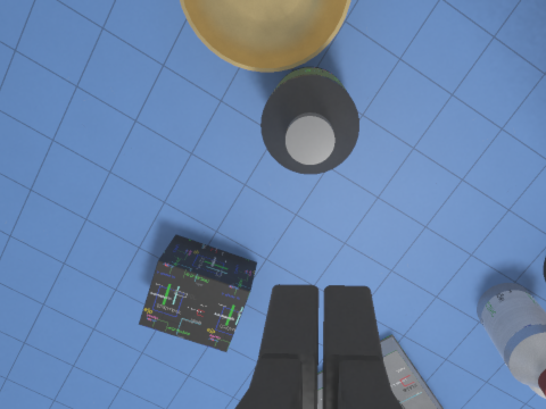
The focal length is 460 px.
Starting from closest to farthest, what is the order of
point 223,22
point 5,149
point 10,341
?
point 223,22
point 5,149
point 10,341

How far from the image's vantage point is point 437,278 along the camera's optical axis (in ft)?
1.537

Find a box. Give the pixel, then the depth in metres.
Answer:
(198, 293), 0.426 metres

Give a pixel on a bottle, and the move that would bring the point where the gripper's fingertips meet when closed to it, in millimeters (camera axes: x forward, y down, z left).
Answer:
(309,127), offset (177, -74, -12)

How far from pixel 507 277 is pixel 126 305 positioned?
1.313 ft

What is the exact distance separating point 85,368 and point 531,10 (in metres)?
0.575

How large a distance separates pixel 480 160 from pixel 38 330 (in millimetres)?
494

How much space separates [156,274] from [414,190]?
25.2cm

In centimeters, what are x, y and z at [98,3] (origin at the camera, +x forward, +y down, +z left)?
(40.4, -17.0, 14.7)

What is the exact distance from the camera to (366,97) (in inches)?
16.22

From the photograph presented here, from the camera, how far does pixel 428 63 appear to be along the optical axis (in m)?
0.398

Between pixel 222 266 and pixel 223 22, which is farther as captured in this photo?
pixel 222 266

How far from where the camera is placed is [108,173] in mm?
456

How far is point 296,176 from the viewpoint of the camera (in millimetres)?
443

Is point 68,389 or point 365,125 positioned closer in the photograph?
point 365,125

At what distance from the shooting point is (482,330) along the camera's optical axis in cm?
48.5

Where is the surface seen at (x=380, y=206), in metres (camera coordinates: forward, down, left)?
(0.446, 0.002, -0.105)

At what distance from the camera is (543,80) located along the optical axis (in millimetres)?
394

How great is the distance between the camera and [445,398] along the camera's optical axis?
1.703 feet
